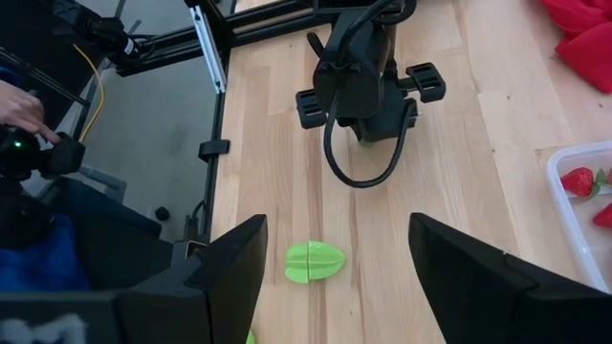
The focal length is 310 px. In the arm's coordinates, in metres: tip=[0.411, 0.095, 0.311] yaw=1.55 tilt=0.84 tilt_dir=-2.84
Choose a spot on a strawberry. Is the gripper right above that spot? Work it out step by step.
Strawberry: at (577, 181)
Going straight down, the gripper lands at: (397, 289)
Gap right in the image ~ 0.211 m
Gap up in the image ~ 0.110 m
Image right, in the arm's axes = (cos(yaw), sin(yaw)) = (cos(1.55), sin(1.55)) = (0.021, 1.000)
Image up, in the arm's axes = (-sin(yaw), cos(yaw)) = (-1.000, 0.021)
Move = gap right * image right + gap up * image up = 0.211 * (0.021, 1.000) + 0.110 * (-1.000, 0.021) = (-0.106, 0.213) m
New position = tip + move = (0.411, 0.095) + (-0.106, 0.213) = (0.305, 0.308) m
Distance to move = sqrt((-0.106)**2 + 0.213**2) = 0.238 m
Lined up (within 0.02 m)? 0.238 >= 0.02, so no
